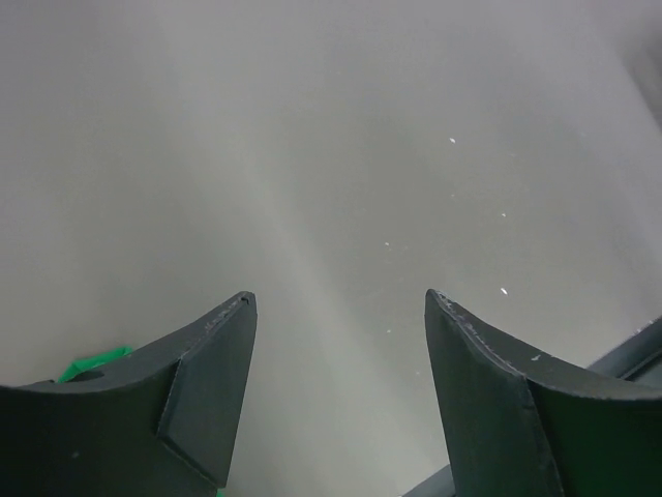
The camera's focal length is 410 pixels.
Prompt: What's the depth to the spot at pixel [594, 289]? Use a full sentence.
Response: The estimated depth of the spot at pixel [594, 289] from the camera is 47.2 centimetres.

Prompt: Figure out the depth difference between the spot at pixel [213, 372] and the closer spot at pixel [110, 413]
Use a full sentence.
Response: Subtracting the depth of the spot at pixel [110, 413] from that of the spot at pixel [213, 372] gives 4.4 centimetres.

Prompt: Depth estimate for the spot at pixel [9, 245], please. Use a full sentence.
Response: The distance between the lens and the spot at pixel [9, 245] is 37.9 centimetres.

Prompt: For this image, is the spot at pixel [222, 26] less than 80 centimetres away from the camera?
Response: yes

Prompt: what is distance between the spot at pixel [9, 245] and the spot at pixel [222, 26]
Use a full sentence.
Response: The vector from the spot at pixel [9, 245] to the spot at pixel [222, 26] has a length of 32.4 centimetres.

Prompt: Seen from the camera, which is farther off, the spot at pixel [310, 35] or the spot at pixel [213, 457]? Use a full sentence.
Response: Comparing how far the spot at pixel [310, 35] and the spot at pixel [213, 457] are from the camera, the farther is the spot at pixel [310, 35].

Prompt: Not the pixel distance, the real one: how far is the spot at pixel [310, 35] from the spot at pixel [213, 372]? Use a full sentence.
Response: The 3D distance between the spot at pixel [310, 35] and the spot at pixel [213, 372] comes to 47.8 centimetres.

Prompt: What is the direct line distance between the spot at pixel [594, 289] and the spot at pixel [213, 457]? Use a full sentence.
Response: The straight-line distance between the spot at pixel [594, 289] and the spot at pixel [213, 457] is 50.0 centimetres.

